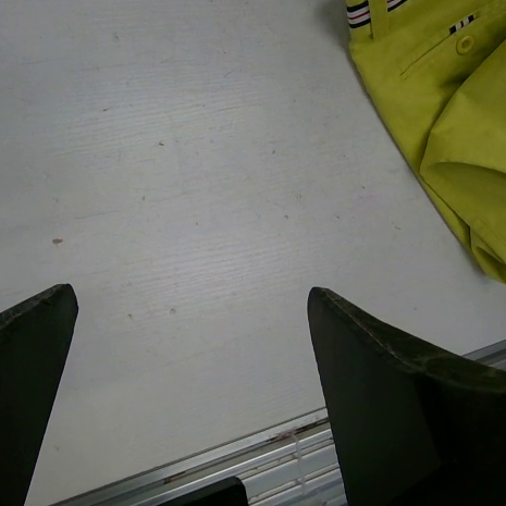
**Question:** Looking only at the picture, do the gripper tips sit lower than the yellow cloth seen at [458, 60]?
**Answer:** yes

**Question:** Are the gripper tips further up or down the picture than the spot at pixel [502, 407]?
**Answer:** up

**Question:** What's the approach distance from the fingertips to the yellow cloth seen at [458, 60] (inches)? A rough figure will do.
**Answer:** 11 in

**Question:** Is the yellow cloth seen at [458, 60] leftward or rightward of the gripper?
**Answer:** right

